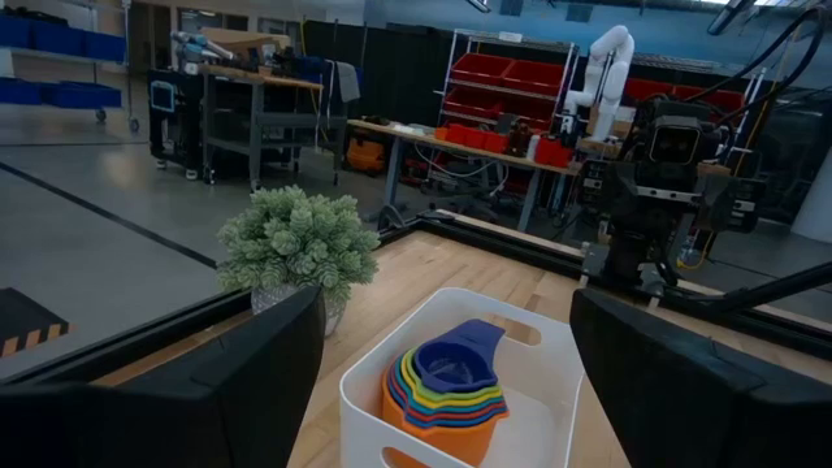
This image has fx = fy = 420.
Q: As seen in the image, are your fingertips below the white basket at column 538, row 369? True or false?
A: false
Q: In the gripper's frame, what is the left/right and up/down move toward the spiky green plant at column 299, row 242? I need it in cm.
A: left 11.2 centimetres, down 7.0 centimetres
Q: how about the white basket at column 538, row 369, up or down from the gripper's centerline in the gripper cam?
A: down
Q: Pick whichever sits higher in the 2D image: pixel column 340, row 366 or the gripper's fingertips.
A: the gripper's fingertips
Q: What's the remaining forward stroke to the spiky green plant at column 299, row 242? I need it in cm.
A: 23.7 centimetres
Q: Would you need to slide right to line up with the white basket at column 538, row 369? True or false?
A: true
